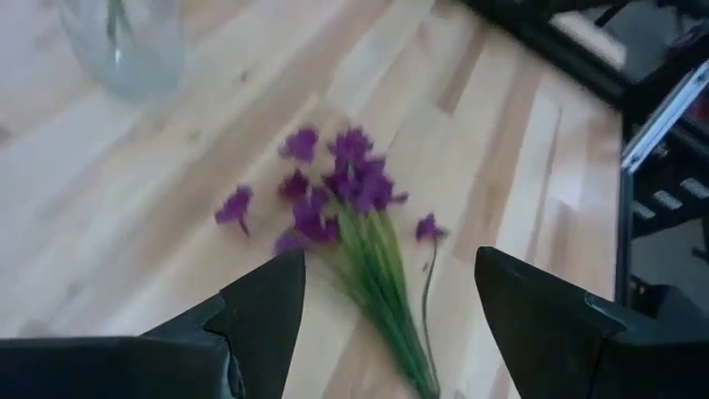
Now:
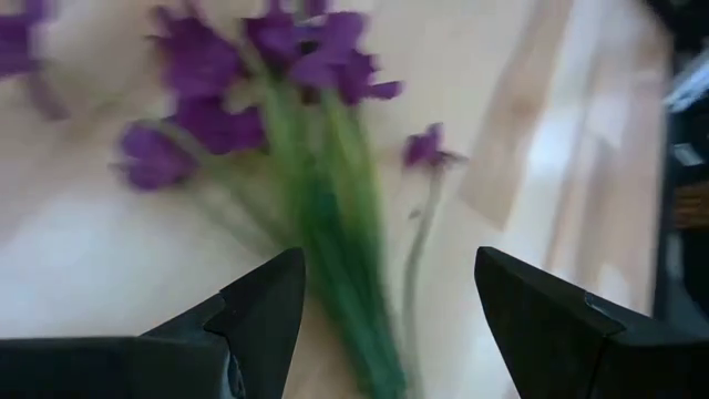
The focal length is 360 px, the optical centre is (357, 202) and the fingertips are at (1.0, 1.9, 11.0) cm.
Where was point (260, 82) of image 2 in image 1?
[334, 206]
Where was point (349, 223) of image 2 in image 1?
[387, 275]
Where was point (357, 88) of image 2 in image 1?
[384, 200]
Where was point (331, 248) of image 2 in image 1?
[378, 290]
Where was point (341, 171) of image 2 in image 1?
[379, 247]
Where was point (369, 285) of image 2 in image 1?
[401, 307]
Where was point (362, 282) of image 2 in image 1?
[397, 305]
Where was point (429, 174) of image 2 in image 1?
[432, 243]
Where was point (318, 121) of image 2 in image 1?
[365, 221]
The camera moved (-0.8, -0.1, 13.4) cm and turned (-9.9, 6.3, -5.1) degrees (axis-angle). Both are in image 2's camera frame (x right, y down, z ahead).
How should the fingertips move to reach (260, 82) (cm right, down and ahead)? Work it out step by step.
Same point in image 1: (334, 206)
Lens distortion: small
Corrected for the turn = (334, 206) rotated by (9.9, -6.3, 5.1) degrees = (296, 139)
Disparity in y = 139 - 82 = 57 px
Pixels from centre = 139 - 202 = -63 px
Depth = (focal length * move down - pixels from centre * move ahead) / disparity = (360 * (-0.1) - (-63) * 13.4) / 57 = (-36 - (-844.2)) / 57 = 808.2 / 57 = 14.2 cm
Right of the camera = (x - centre x) * depth / focal length = (260 - 357) * 14.2 / 360 = -3.8 cm
Down from the camera = (y - centre y) * depth / focal length = (82 - 202) * 14.2 / 360 = -4.7 cm
From the fingertips = (right, down, depth) - fingertips = (-3.8, -4.7, 14.2) - (1.0, 1.9, 11.0) = (-4.8, -6.6, 3.2) cm
Between the fingers? no
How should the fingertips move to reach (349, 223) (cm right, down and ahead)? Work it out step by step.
Same point in image 1: (387, 275)
Lens distortion: small
Corrected for the turn = (387, 275) rotated by (9.9, -6.3, 5.1) degrees = (343, 212)
Disparity in y = 212 - 223 = -11 px
Pixels from centre = 212 - 202 = 10 px
Depth = (focal length * move down - pixels from centre * move ahead) / disparity = (360 * (-0.1) - 10 * 13.4) / (-11) = (-36 - 134) / (-11) = -170 / (-11) = 15.5 cm
Right of the camera = (x - centre x) * depth / focal length = (349 - 357) * 15.5 / 360 = -0.3 cm
Down from the camera = (y - centre y) * depth / focal length = (223 - 202) * 15.5 / 360 = 0.9 cm
From the fingertips = (right, down, depth) - fingertips = (-0.3, 0.9, 15.5) - (1.0, 1.9, 11.0) = (-1.3, -1.0, 4.5) cm
Between the fingers? no
